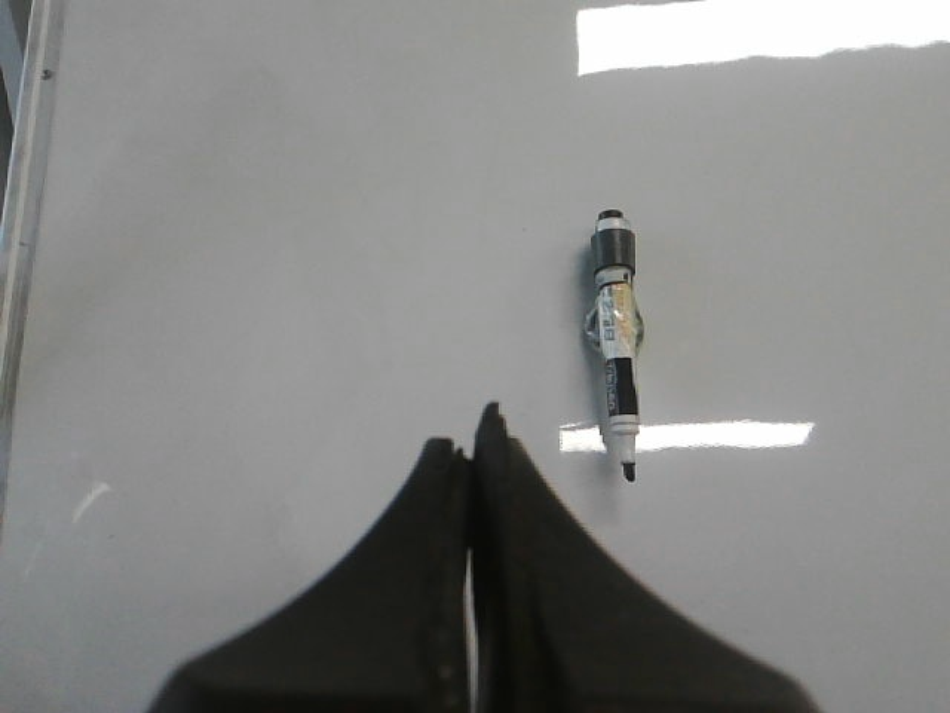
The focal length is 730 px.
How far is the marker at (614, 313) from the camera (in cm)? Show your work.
True size ≈ 12.8 cm
Edge pixels: (611, 210), (620, 460)
Apparent size = √((620 − 611)² + (460 − 210)²) = 250 px
Distance from the camera = focal length × true size / apparent size = 730 × 12.8 / 250 = 37.4 cm
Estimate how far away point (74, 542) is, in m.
0.373
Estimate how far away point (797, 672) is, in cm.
34.2
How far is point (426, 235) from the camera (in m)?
0.407
